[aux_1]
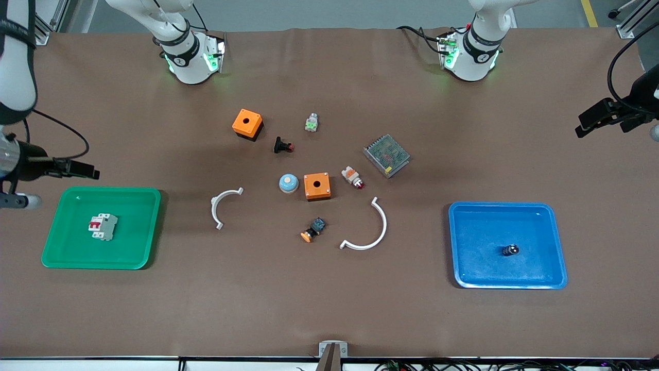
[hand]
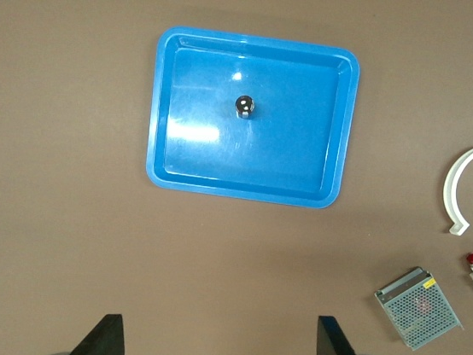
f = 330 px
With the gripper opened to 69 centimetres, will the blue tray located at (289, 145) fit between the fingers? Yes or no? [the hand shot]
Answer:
Yes
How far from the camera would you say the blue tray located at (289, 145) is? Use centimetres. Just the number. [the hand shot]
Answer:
58.4
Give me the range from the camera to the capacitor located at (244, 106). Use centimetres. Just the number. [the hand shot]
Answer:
52.4
